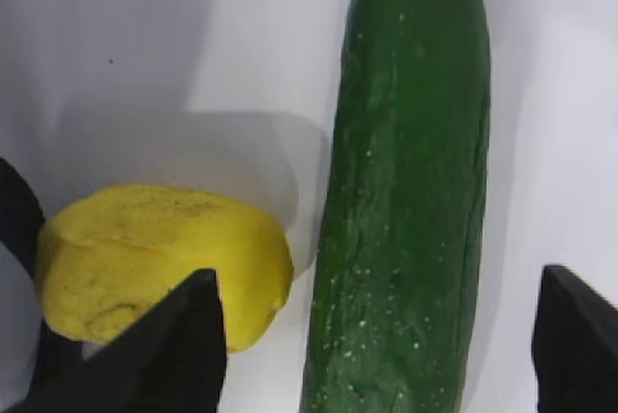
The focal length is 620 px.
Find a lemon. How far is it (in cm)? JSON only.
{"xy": [162, 261], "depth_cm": 15.5}
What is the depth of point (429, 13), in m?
0.15
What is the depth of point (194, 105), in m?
0.19
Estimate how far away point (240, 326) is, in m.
0.16
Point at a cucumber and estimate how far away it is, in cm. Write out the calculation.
Pixel: (406, 214)
Edges: (326, 197), (484, 216)
Span in the image = √((484 - 326)² + (216 - 197)²) = 159 px
Actual span ≈ 4.1 cm
Depth = focal length · actual span / span in the image = 620 · 4.1 / 159 = 16.0 cm
